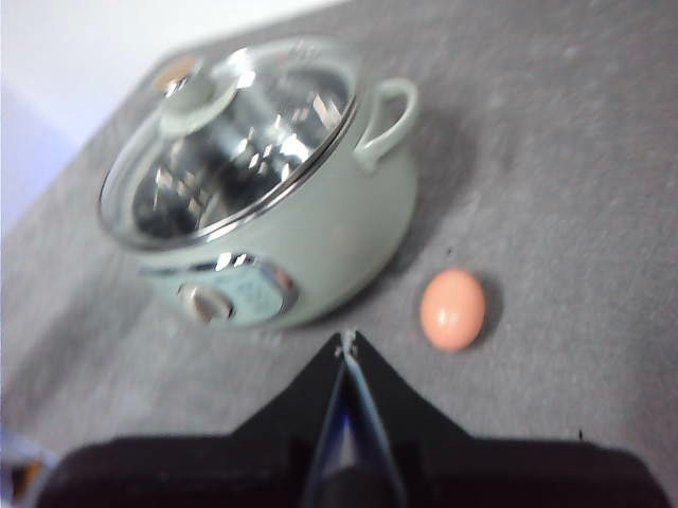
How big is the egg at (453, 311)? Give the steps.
Actual size ~ 5.7 cm
Endpoints: (453, 268), (453, 350)
Apparent size = 350 - 268 = 82 px
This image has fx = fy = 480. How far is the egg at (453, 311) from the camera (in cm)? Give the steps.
Distance = focal length * actual size / apparent size = 480 * 5.7 / 82 = 33.4 cm
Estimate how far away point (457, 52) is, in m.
0.556
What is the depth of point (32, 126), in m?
1.070
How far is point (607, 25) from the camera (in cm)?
47.2
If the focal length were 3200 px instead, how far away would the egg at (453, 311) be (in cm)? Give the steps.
Distance = focal length * actual size / apparent size = 3200 * 5.7 / 82 = 222.4 cm
